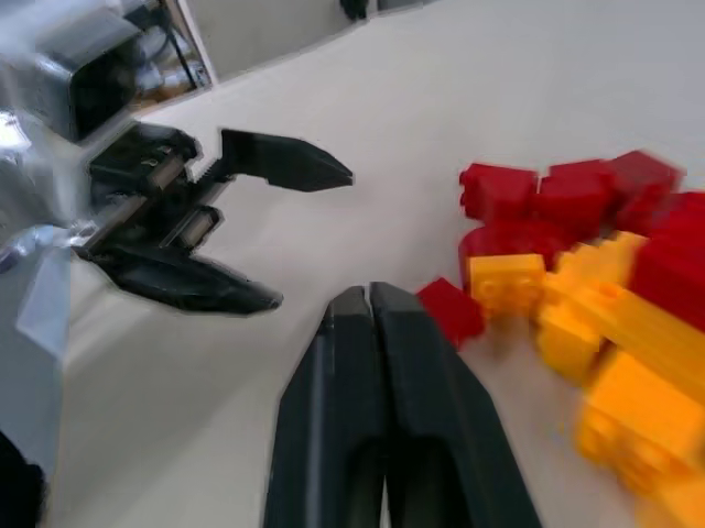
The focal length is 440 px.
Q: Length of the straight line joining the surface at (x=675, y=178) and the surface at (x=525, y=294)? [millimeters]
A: 110
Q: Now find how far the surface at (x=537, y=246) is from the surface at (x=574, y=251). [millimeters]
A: 22
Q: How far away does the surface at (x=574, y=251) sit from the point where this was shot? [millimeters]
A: 182
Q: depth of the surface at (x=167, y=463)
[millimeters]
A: 196
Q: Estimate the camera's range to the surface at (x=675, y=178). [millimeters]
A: 217
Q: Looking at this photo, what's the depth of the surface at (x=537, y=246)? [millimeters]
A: 203
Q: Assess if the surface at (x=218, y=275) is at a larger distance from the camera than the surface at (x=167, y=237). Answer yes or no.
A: no
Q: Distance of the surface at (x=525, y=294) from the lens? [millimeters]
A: 185
